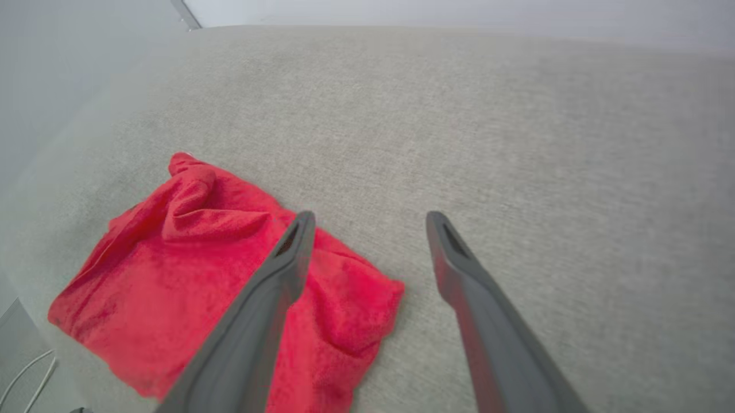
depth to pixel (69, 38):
63.0 centimeters.
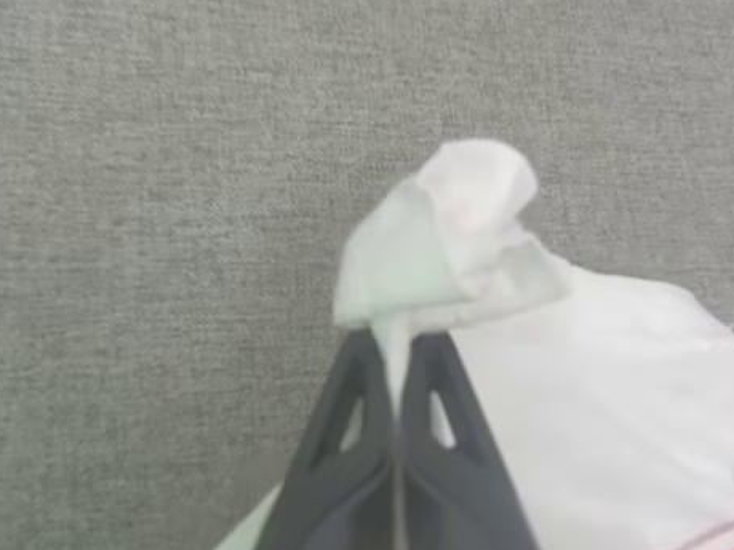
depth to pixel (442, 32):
19.1 centimeters.
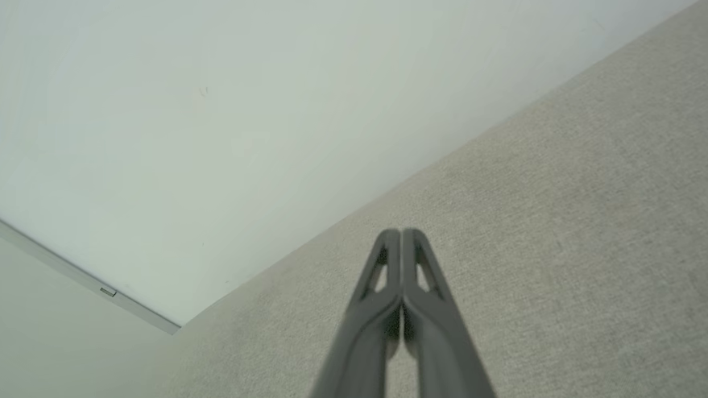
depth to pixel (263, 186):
80.8 centimeters.
